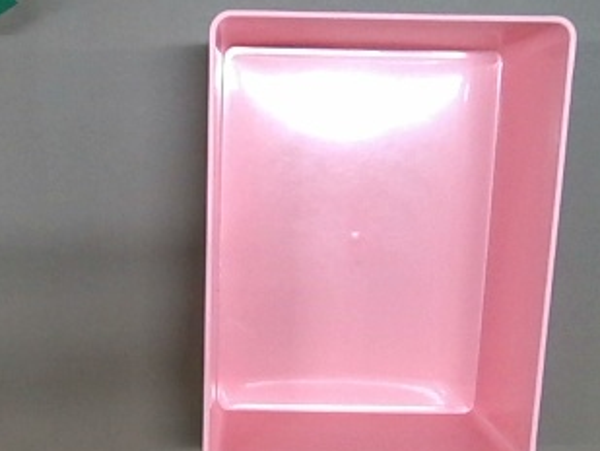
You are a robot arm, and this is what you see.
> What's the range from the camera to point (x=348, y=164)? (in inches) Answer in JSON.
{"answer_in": 24.2}
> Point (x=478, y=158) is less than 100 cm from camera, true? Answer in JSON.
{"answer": true}
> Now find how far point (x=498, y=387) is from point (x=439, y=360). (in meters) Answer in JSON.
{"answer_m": 0.055}
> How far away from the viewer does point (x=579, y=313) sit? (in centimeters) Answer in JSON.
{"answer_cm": 65.2}
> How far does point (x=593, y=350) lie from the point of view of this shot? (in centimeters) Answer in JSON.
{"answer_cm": 65.7}
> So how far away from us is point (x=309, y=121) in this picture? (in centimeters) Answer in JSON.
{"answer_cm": 60.8}
